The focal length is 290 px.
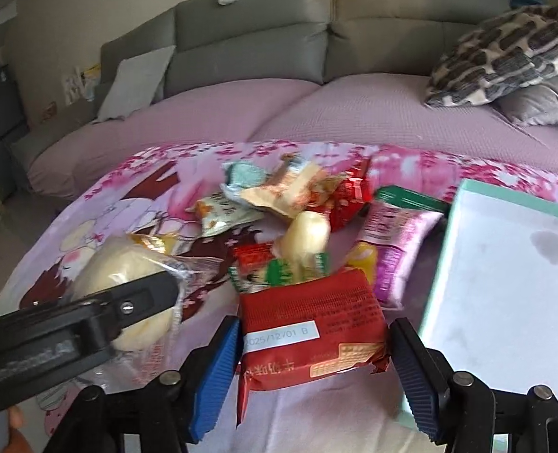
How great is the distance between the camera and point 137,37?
4.046ft

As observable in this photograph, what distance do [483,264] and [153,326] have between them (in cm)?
24.1

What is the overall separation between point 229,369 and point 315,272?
0.11 meters

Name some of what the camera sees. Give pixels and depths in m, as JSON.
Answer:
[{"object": "grey sofa", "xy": [355, 29], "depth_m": 0.791}, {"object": "pink packet", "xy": [395, 242], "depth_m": 0.190}, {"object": "red snack packet", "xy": [315, 317], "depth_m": 0.110}]

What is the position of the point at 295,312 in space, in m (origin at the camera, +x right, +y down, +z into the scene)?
(0.006, 0.035, 0.113)

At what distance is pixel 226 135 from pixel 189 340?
1.581 feet

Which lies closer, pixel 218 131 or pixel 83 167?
pixel 218 131

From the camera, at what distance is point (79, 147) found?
94.5 centimetres

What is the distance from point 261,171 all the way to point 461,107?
15.81 inches

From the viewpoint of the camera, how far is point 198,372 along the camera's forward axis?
0.08m

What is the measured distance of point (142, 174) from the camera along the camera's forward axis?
451mm

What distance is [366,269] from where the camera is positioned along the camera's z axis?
18.7 cm

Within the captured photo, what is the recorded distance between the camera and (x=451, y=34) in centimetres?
64.6

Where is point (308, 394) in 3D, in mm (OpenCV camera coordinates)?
(16, 103, 156)

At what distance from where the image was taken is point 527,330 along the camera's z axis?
0.14 metres

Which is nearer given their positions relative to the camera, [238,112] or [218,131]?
[218,131]

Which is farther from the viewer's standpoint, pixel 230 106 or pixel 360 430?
pixel 230 106

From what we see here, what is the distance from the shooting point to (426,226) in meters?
0.20
